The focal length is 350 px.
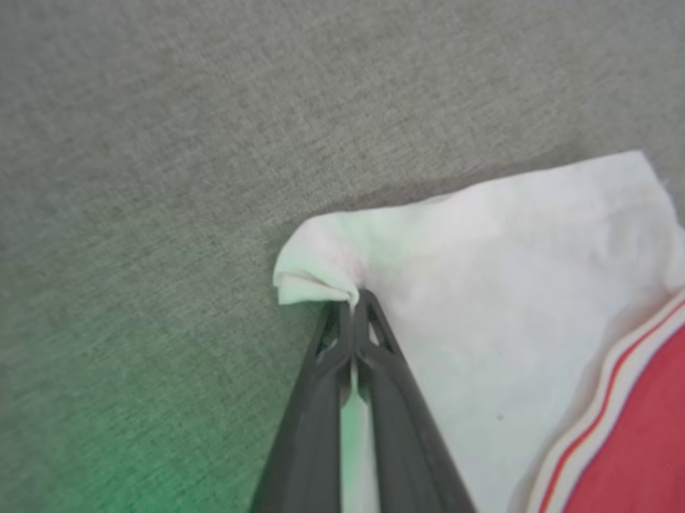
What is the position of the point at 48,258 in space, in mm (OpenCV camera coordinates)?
(-79, 1, 95)

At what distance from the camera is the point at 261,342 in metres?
0.110

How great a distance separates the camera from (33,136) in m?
0.094

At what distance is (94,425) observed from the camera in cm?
9.8

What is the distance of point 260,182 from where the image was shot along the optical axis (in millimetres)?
111

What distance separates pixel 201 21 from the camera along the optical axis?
4.21 inches

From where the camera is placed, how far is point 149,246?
0.102 metres

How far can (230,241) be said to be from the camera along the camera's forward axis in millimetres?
108

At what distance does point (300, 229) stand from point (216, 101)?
0.047 metres

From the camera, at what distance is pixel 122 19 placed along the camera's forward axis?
0.330 feet

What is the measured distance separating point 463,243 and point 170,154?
0.316 ft

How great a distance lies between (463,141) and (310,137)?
61 mm

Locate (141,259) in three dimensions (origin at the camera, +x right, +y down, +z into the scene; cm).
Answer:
(-5.7, 0.1, 10.1)

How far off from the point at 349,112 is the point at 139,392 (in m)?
0.108

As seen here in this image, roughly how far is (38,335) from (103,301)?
0.018m

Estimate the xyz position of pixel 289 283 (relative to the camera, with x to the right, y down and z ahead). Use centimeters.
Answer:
(-1.5, 0.8, 10.5)

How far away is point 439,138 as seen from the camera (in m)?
0.130

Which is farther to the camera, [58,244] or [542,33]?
[542,33]

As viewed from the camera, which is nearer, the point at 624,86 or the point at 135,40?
the point at 135,40

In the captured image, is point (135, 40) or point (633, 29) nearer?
point (135, 40)

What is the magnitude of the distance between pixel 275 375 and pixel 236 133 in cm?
7.7
